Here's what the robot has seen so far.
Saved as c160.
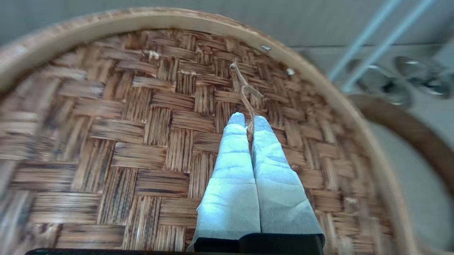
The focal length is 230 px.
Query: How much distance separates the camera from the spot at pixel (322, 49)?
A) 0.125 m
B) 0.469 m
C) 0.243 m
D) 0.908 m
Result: D
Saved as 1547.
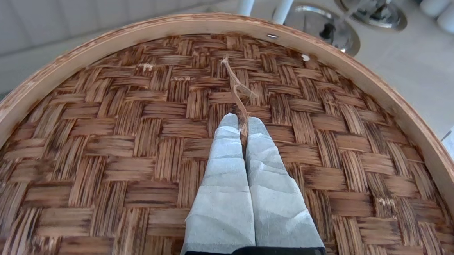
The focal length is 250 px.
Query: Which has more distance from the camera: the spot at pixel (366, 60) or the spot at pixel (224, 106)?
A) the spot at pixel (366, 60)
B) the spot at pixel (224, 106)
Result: A
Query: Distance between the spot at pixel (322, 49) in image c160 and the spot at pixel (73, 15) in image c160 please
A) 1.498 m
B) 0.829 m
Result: B
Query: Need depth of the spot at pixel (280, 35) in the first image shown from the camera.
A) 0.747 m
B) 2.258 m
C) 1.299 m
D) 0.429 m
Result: A
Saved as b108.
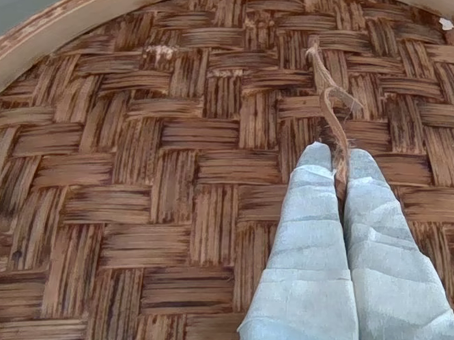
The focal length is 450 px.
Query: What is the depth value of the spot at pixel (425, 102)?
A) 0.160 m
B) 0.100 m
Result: A
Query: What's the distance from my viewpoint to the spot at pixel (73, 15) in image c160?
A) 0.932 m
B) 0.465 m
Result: B
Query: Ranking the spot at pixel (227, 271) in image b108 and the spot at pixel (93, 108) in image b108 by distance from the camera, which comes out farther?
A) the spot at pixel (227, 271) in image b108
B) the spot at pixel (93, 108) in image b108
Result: B
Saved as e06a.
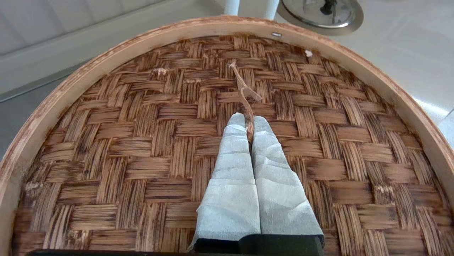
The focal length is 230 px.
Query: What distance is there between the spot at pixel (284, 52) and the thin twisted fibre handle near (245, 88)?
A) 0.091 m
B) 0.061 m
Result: B
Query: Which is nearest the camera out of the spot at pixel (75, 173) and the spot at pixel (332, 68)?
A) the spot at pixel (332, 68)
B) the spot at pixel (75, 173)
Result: B
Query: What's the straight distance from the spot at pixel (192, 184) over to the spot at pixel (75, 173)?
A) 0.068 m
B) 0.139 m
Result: A
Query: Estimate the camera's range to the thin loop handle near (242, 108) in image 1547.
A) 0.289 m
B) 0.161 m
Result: B
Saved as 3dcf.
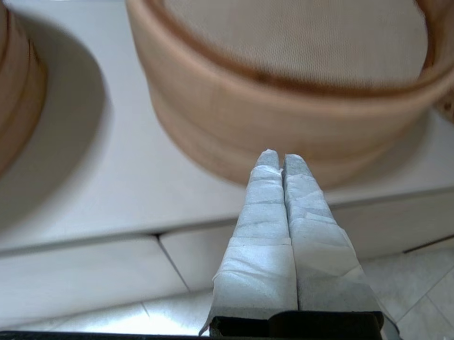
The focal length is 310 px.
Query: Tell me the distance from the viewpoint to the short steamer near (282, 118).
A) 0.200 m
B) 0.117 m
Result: A
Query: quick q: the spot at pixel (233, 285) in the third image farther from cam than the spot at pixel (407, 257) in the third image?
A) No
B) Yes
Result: B
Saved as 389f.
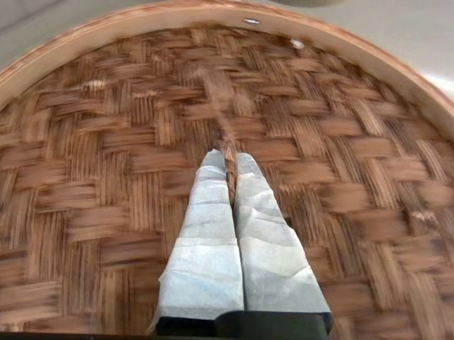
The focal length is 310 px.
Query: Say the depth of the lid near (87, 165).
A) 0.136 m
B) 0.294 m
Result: A
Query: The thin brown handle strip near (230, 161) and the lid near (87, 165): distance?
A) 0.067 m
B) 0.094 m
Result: A
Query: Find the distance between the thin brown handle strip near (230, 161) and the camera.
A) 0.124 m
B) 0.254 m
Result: A
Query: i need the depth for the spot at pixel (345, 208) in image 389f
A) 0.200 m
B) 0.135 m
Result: B
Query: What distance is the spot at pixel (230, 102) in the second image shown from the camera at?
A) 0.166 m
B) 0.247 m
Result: A
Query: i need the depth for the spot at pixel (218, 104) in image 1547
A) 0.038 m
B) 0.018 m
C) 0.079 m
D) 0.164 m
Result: D
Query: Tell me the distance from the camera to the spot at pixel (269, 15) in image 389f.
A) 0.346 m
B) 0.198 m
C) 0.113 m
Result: B
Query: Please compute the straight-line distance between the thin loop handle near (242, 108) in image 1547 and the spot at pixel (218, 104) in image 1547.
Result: 0.016 m
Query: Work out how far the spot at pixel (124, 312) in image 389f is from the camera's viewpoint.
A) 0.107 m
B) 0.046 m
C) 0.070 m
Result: A
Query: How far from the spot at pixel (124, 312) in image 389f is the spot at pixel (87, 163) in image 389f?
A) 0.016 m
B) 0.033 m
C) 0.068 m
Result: C
